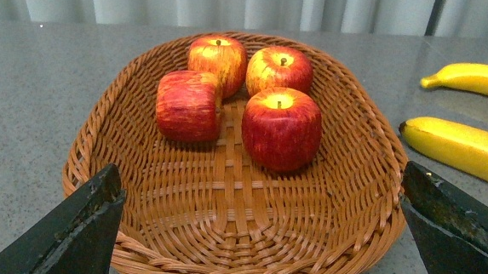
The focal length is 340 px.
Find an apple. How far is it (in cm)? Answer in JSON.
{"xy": [282, 117], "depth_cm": 26.3}
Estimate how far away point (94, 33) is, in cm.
63.5
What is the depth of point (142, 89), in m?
0.359
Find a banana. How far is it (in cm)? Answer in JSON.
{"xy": [466, 148], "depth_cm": 31.0}
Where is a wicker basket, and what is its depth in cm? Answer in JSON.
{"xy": [214, 225], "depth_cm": 25.2}
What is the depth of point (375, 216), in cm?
19.1
